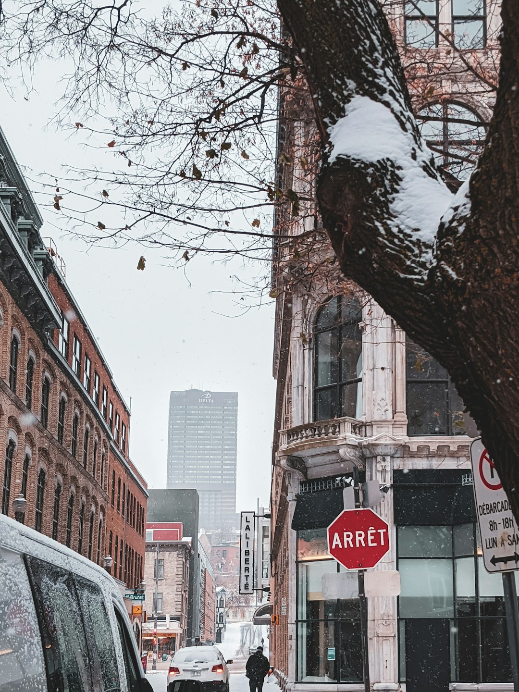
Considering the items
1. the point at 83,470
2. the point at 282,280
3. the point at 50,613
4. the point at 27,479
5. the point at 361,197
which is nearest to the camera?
the point at 361,197

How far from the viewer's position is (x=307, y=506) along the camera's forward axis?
72.5 feet

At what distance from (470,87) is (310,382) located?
8.29m

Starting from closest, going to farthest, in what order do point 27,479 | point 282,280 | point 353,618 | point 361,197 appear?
point 361,197
point 282,280
point 353,618
point 27,479

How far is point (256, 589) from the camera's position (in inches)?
2499

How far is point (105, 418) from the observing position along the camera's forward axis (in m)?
46.4

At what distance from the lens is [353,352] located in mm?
22234

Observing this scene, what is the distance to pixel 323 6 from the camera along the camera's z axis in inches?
175

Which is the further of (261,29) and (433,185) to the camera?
(261,29)

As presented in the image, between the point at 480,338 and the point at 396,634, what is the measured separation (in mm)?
17478

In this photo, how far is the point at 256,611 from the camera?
68188 mm

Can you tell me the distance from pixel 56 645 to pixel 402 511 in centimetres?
1626

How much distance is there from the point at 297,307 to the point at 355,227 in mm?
20331

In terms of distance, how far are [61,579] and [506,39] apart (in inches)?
152

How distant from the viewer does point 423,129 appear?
1988 centimetres

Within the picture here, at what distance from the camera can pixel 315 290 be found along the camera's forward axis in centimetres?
1100

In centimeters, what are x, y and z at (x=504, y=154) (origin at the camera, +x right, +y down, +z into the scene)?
(98, -76, 356)

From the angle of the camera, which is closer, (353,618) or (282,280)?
(282,280)

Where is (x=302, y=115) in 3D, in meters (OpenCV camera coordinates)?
(0.63, -3.34, 12.95)

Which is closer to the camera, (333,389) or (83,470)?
(333,389)

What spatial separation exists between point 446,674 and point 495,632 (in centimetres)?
142

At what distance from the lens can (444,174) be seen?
7.14 m

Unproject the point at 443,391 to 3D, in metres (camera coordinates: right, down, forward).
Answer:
(4.41, 1.09, 21.38)
